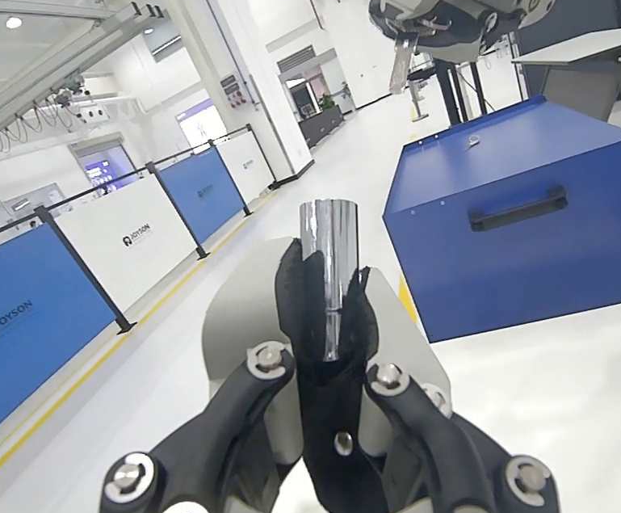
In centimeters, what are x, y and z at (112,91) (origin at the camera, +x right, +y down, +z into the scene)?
(-354.4, -295.1, 715.4)

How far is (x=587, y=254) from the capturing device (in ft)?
1.866

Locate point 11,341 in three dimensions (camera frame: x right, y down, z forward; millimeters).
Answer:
(-1996, 563, 2580)

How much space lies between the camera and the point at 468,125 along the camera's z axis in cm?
111.3

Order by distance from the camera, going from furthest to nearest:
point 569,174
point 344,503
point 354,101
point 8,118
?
point 354,101, point 8,118, point 569,174, point 344,503

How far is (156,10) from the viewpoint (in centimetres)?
564.8

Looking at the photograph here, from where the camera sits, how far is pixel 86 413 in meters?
2.306

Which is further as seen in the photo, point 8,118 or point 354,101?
point 354,101

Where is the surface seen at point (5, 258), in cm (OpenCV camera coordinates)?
(-210.6, 0.9, 270.1)

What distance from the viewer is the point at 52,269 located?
298.0cm

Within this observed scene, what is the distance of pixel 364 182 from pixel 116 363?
10.003ft

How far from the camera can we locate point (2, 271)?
265.7 cm

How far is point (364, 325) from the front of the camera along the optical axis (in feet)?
0.370

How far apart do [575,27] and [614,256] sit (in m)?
3.985

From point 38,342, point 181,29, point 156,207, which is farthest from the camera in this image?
point 181,29

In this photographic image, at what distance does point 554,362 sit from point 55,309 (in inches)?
130.17

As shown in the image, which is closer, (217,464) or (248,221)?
(217,464)

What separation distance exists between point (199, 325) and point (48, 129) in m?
6.173

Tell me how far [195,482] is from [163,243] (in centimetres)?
434.1

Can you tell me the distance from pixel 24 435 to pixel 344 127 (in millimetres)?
7279

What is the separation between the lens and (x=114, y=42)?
589.3cm

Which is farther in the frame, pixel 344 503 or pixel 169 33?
pixel 169 33

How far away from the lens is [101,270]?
3385 mm
